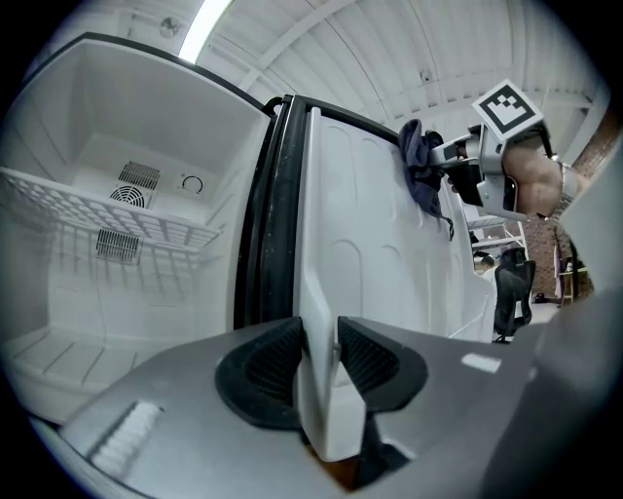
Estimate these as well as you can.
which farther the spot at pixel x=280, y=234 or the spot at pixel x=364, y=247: The spot at pixel x=364, y=247
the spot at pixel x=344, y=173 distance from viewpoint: 6.7 in
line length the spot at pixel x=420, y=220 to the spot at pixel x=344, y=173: 5.4 in
